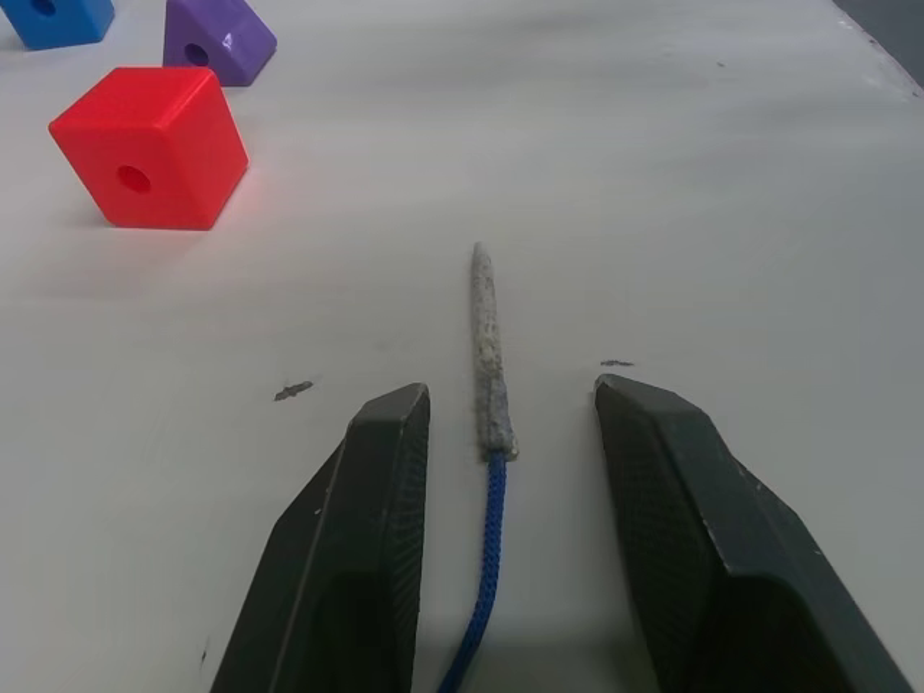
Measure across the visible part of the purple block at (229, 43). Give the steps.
Real size ≈ 3.7 cm
Edges: (165, 43), (276, 43)
Apparent size = 276 - 165 = 111 px
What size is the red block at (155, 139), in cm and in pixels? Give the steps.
Real size ≈ 4.3 cm
Edges: (112, 73), (212, 225)
Apparent size = sqrt((212 - 112)^2 + (225 - 73)^2) = 182 px
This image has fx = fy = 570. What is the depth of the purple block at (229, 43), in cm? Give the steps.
Distance = focal length * real size / apparent size = 570 * 3.7 / 111 = 19.0 cm
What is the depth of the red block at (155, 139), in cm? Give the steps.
Distance = focal length * real size / apparent size = 570 * 4.3 / 182 = 13.5 cm
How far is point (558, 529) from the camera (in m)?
0.091
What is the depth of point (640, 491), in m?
0.078
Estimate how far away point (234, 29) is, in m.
0.186
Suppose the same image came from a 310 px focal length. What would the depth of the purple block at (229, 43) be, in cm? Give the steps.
Distance = focal length * real size / apparent size = 310 * 3.7 / 111 = 10.3 cm
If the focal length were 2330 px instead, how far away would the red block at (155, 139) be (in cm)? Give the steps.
Distance = focal length * real size / apparent size = 2330 * 4.3 / 182 = 55.0 cm
